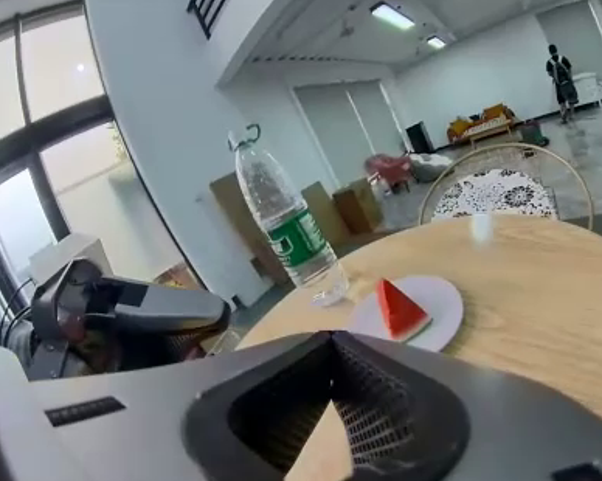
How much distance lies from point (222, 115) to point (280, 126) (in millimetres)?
785

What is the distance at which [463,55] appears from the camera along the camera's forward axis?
343.5 centimetres

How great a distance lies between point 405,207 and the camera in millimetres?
3220

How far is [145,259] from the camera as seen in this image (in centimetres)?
226.7

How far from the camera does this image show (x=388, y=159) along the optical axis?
13.140 feet

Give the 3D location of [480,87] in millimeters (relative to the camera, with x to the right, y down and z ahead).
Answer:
(3850, -3326, 3598)

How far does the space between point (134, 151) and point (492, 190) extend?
2740 millimetres

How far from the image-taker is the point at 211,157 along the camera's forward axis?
2.42 metres

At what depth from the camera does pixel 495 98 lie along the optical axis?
3488mm

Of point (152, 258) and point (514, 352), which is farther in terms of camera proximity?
point (152, 258)

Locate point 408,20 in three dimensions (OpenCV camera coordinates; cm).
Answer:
(129.9, -280.3, 205.4)

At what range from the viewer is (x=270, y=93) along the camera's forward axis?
284.4 cm

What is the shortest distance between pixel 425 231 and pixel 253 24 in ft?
7.49

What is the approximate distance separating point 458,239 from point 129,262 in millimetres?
2741

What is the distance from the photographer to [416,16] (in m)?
2.37

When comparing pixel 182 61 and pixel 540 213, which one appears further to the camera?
pixel 182 61

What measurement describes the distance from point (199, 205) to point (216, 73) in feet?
4.90

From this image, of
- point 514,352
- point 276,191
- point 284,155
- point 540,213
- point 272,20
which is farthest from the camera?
point 284,155

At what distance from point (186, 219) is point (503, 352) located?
252.5cm

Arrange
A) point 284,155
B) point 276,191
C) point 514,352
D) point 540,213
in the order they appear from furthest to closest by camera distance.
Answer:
point 284,155 > point 540,213 > point 276,191 > point 514,352

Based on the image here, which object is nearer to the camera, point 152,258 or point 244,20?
point 244,20

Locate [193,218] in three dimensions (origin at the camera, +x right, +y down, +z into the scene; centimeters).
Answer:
(-109.9, -21.6, 231.3)

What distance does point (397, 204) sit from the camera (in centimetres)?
351.5
